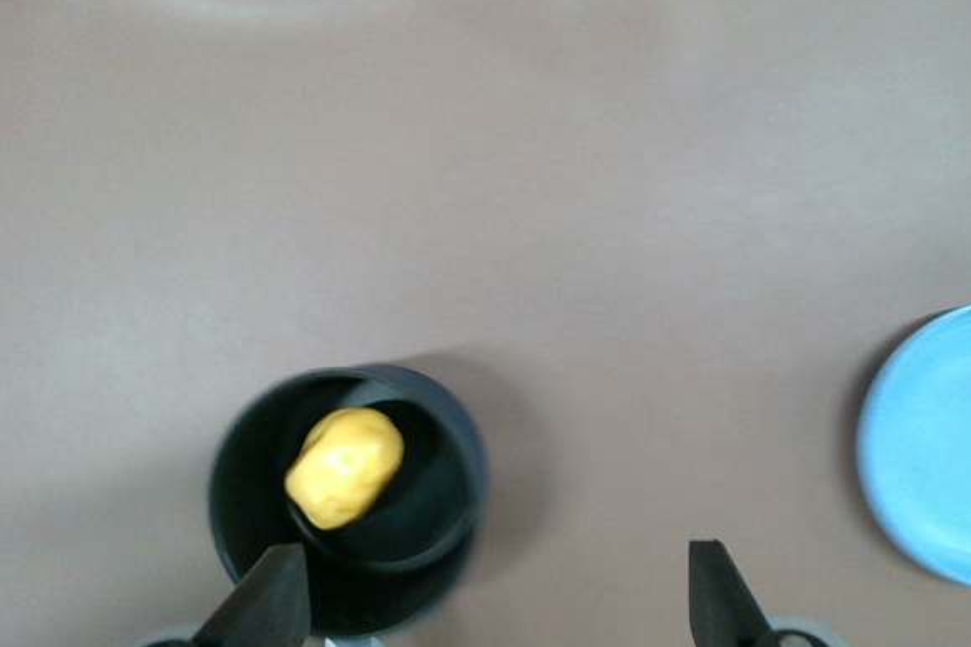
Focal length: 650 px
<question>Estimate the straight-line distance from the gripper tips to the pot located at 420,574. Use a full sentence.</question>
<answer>The pot located at 420,574 sits 321 mm from the gripper's fingertips.</answer>
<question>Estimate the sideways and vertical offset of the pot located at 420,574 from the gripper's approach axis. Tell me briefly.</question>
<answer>Shift 71 mm left and 153 mm down.</answer>
